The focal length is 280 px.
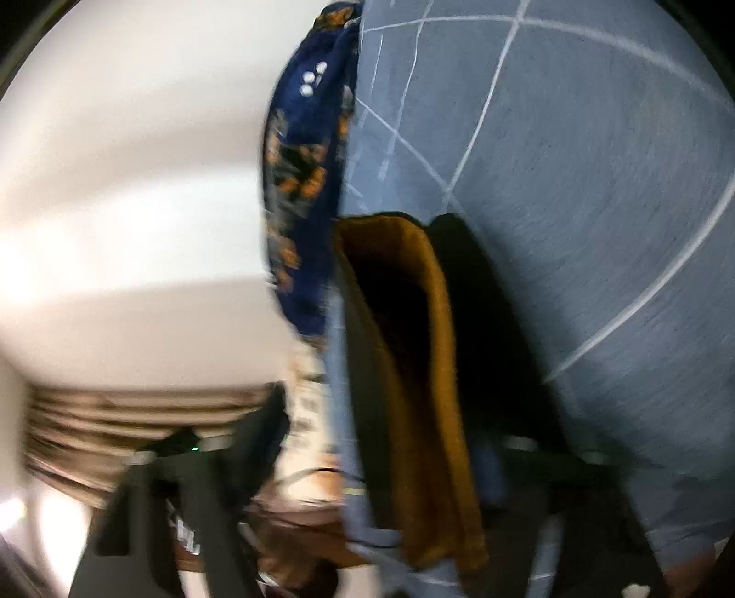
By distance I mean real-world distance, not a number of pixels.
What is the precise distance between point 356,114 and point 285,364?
1.068 m

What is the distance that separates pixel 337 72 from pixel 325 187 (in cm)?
20.4

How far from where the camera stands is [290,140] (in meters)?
0.390

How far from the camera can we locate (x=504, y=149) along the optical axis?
0.105 m

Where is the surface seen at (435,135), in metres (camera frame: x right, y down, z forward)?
(0.046, -0.119, 0.160)

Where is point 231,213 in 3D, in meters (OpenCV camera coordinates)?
(-0.340, -0.250, 0.626)

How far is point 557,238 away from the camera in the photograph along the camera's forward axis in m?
0.087

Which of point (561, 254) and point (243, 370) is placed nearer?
point (561, 254)

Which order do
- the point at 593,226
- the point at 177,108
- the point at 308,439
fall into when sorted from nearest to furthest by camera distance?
the point at 593,226
the point at 177,108
the point at 308,439

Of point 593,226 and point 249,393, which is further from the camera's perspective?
point 249,393

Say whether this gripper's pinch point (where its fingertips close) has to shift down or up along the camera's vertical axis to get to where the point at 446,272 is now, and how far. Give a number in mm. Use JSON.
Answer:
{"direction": "up", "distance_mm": 61}

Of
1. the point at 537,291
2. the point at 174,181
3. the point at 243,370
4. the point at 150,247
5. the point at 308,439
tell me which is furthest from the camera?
the point at 243,370

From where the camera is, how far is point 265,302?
2.945 ft

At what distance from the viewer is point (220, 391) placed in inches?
50.40

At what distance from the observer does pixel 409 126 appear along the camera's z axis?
0.194 meters

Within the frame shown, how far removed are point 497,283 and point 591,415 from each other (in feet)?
0.247

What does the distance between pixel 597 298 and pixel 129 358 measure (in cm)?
147.8

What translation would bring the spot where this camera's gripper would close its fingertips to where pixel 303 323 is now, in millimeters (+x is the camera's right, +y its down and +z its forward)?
(-163, -9, 584)

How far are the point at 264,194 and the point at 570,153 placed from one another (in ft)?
2.059

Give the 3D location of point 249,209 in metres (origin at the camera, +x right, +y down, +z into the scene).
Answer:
(-0.294, -0.256, 0.633)

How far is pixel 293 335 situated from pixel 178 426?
2.534 feet

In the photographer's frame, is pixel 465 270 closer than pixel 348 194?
Yes

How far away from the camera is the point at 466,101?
0.121 m

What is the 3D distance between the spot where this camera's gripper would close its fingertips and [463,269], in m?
0.083

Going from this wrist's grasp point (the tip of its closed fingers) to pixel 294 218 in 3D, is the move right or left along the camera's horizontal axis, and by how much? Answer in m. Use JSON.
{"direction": "left", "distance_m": 0.133}

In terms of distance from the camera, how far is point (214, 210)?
1.987 feet

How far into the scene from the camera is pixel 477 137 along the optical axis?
0.121 metres
